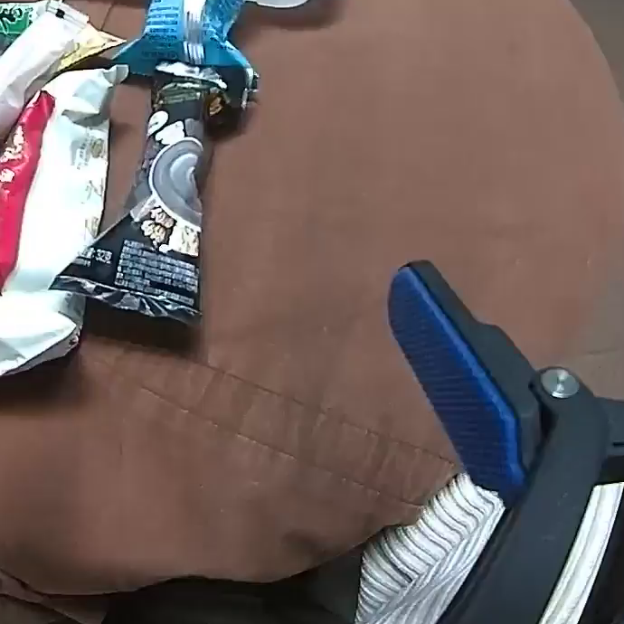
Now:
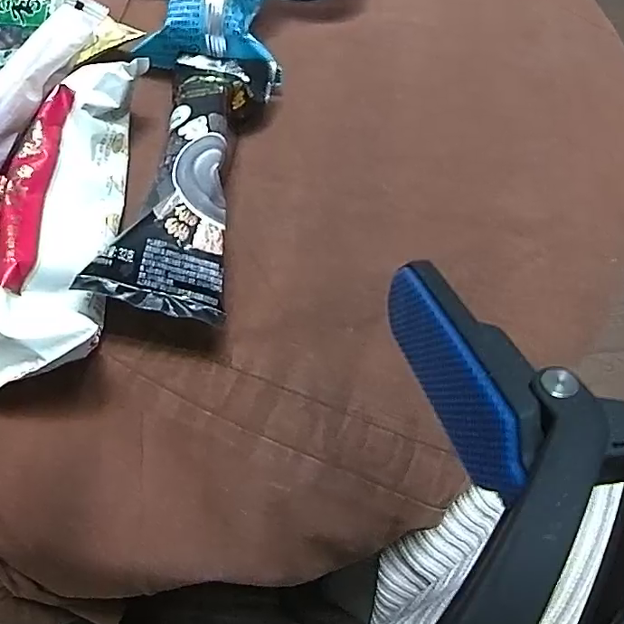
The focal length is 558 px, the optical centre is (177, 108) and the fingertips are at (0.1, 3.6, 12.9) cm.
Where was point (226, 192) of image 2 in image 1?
[202, 196]
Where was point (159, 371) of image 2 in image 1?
[138, 370]
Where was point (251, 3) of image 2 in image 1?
[230, 10]
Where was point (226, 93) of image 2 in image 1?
[203, 99]
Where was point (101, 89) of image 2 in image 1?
[81, 95]
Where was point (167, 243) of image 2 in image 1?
[144, 244]
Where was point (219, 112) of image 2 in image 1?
[196, 118]
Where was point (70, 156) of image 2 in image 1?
[51, 160]
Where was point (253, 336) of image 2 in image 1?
[230, 337]
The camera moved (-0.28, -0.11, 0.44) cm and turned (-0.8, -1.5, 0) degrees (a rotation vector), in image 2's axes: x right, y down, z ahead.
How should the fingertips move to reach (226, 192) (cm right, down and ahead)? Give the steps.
Same point in image 1: (202, 196)
Lens distortion: small
Corrected for the turn = (202, 196) rotated by (0.8, 1.5, 0) degrees = (217, 188)
Disparity in x = 217 - 226 = -9 px, too small to triangulate
Depth ~ 23.0 cm
Right of the camera = (x - centre x) * depth / focal length = (226 - 177) * 23.0 / 558 = 2.0 cm
Down from the camera = (y - centre y) * depth / focal length = (192 - 108) * 23.0 / 558 = 3.5 cm
From the fingertips = (right, down, depth) - fingertips = (2.0, 3.5, 23.0) - (0.1, 3.6, 12.9) = (1.9, -0.1, 10.1) cm
Between the fingers? no
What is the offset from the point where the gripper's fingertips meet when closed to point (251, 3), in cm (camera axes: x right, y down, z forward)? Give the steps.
Same point in image 1: (230, 10)
Lens distortion: small
Corrected for the turn = (230, 10) rotated by (0.8, 1.5, 0) degrees = (245, 2)
Disparity in x = 245 - 251 = -6 px, too small to triangulate
Depth ~ 28.7 cm
Right of the camera = (x - centre x) * depth / focal length = (251 - 177) * 28.7 / 558 = 3.8 cm
Down from the camera = (y - centre y) * depth / focal length = (3 - 108) * 28.7 / 558 = -5.4 cm
From the fingertips = (right, down, depth) - fingertips = (3.8, -5.4, 28.7) - (0.1, 3.6, 12.9) = (3.7, -9.0, 15.8) cm
Between the fingers? no
